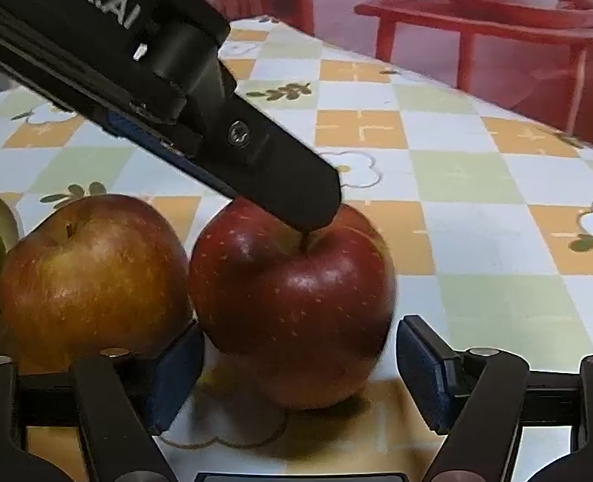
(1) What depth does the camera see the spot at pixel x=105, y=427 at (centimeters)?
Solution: 7.2 cm
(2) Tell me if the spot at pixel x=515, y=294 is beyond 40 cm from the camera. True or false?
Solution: False
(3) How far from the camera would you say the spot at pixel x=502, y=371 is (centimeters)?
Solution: 9.0 cm
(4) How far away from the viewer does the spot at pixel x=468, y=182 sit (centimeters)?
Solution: 27.3 cm
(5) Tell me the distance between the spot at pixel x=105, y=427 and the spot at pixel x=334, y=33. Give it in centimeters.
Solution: 76.5 cm
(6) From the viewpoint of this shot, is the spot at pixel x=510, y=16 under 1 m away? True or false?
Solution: True
